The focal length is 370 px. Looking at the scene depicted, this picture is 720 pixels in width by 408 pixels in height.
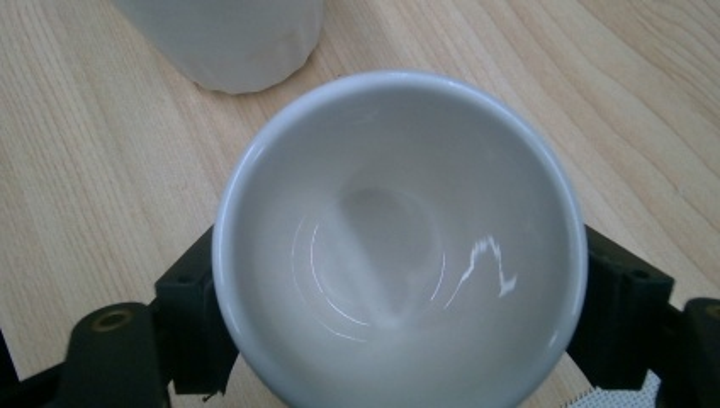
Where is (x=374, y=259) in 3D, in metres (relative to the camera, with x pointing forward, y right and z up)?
(0.094, 0.004, -0.014)

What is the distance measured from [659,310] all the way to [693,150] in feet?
0.363

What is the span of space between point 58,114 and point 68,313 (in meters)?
0.072

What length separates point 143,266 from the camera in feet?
0.416

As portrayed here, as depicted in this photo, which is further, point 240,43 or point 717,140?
point 717,140

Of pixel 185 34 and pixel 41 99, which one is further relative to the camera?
pixel 41 99

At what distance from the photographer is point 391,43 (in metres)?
0.143

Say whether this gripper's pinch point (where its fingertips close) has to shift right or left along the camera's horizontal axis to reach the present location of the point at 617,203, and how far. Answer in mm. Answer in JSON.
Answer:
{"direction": "right", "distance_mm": 86}

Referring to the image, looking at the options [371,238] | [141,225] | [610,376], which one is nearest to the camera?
[610,376]

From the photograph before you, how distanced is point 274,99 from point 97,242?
80 mm

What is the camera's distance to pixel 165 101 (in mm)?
136

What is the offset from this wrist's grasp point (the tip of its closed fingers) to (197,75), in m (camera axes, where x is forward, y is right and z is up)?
(0.009, -0.062, 0.049)

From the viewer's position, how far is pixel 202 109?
0.447ft

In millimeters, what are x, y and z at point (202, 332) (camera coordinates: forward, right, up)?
(66, -28, -23)

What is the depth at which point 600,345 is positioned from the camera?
2.74 inches

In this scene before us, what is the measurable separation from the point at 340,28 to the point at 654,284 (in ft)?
0.423

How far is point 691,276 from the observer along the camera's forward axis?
0.131m

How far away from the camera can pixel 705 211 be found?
0.135m

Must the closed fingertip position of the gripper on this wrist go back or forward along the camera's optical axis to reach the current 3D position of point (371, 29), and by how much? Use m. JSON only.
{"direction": "forward", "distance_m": 0.031}

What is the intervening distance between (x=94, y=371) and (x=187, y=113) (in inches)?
4.17

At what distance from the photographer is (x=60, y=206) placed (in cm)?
12.9

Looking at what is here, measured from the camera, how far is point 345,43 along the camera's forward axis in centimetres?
14.2

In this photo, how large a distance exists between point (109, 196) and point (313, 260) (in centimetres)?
8.7

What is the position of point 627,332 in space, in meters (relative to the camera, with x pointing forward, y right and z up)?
(0.067, 0.049, -0.023)

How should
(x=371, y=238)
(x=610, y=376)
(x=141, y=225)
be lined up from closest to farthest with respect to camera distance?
(x=610, y=376)
(x=371, y=238)
(x=141, y=225)

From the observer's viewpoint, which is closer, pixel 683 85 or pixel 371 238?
pixel 371 238

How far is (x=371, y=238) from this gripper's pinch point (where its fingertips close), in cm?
1.8
